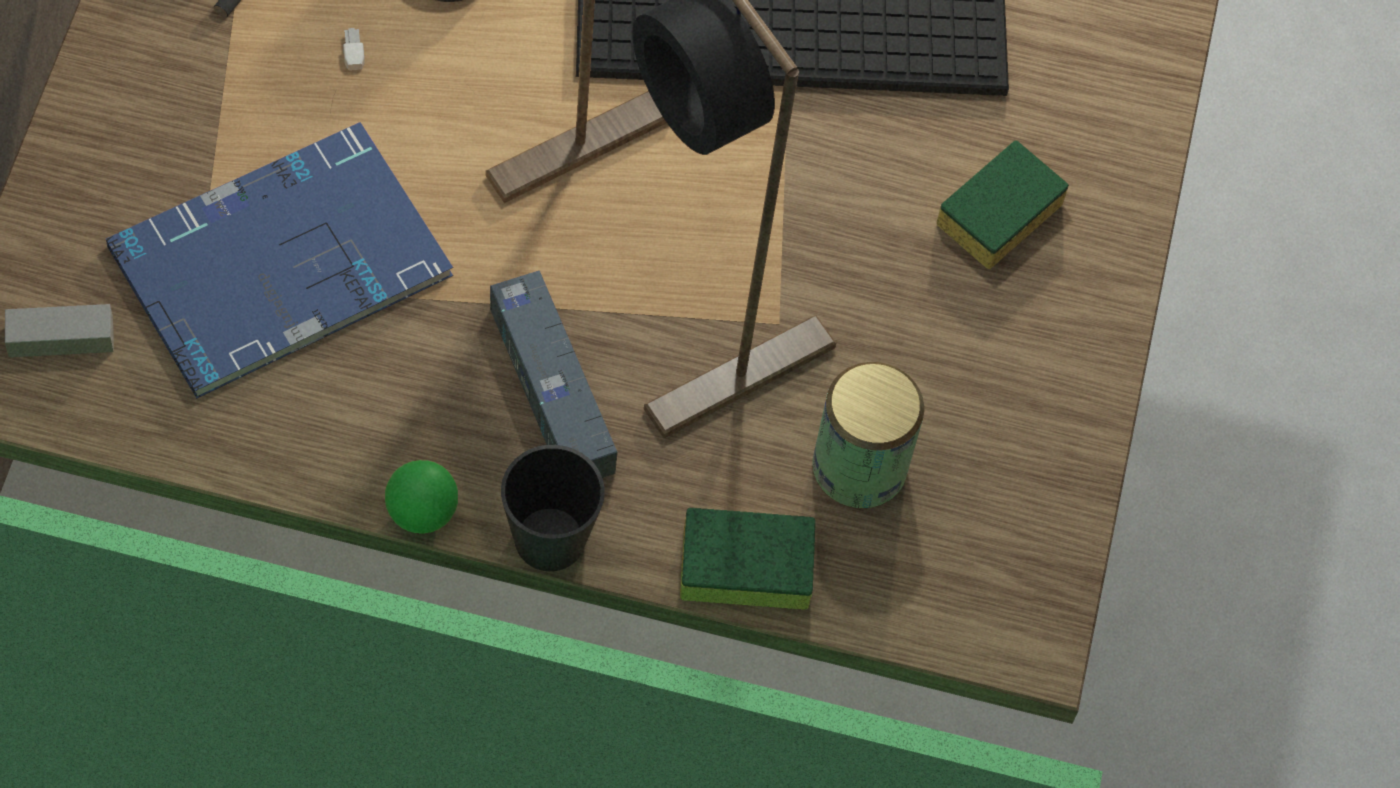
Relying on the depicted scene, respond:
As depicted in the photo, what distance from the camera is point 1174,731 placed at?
307.6cm

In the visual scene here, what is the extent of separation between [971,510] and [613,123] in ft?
1.433

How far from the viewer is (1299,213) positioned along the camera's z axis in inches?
132.30

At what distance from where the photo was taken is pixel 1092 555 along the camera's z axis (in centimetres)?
242.2

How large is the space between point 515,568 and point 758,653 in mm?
737

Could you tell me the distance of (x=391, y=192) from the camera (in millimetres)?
2512

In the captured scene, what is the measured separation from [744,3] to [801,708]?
490 mm

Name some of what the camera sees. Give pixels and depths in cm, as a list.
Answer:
- can (867,434): 233.3 cm
- block (59,330): 242.3 cm

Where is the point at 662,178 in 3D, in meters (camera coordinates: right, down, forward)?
(-0.030, -0.175, 2.551)

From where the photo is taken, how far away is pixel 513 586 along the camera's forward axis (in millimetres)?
3099

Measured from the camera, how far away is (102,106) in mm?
2547

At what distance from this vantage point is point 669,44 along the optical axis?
211.9 centimetres

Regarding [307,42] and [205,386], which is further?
[307,42]

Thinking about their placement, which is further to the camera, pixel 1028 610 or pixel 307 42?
pixel 307 42

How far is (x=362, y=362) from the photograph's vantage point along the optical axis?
245.6 cm

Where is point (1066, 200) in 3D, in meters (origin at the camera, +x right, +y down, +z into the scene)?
(0.299, -0.158, 2.568)

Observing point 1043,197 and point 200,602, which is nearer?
point 200,602

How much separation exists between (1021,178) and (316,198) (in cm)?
56.6
